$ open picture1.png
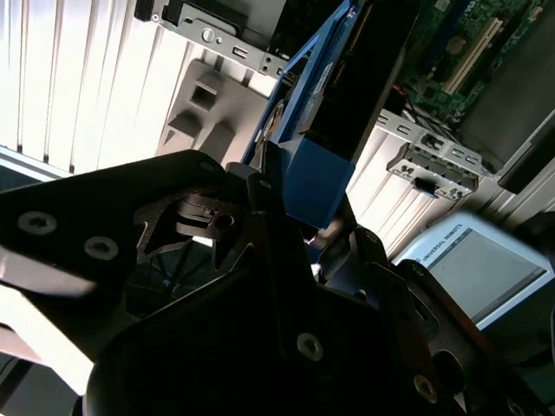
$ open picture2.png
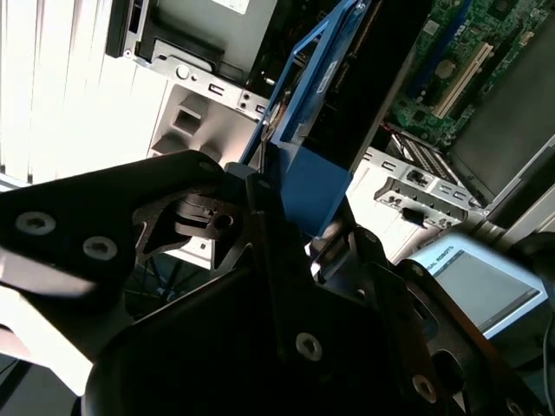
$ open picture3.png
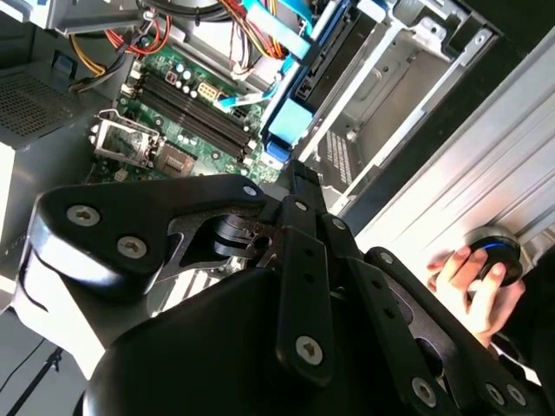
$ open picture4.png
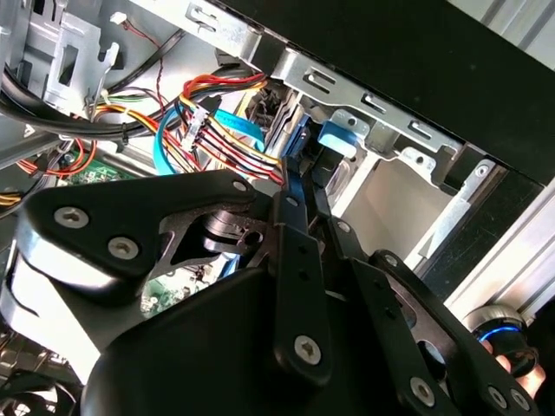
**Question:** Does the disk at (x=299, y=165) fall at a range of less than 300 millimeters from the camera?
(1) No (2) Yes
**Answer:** 2

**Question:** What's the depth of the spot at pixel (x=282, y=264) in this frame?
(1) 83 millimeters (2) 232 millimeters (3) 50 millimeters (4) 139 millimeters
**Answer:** 1

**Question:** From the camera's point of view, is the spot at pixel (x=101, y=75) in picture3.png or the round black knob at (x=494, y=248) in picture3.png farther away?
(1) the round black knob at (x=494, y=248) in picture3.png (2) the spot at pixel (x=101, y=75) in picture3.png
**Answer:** 1

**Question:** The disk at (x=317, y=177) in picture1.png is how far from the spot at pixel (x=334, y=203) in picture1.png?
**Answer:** 12 millimeters

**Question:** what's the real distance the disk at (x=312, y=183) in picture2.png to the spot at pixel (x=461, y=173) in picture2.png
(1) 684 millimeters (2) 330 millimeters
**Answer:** 2

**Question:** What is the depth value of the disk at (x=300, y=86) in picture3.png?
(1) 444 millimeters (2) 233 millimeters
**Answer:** 2

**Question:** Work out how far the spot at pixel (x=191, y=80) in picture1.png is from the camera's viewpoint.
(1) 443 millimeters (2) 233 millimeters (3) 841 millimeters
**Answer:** 1

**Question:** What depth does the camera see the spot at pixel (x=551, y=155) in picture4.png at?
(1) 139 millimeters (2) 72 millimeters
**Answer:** 1

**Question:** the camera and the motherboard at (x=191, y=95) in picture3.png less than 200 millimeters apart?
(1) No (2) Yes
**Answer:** 1

